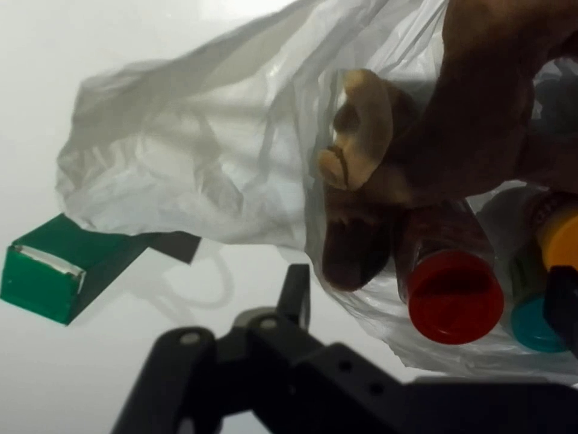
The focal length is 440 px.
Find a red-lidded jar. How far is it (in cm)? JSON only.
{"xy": [450, 291], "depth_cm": 20.4}
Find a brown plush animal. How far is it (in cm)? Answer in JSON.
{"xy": [401, 163], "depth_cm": 23.2}
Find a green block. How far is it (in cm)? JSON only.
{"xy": [64, 261], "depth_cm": 19.8}
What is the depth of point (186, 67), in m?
0.145
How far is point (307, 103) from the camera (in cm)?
21.0
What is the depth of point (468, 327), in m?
0.207
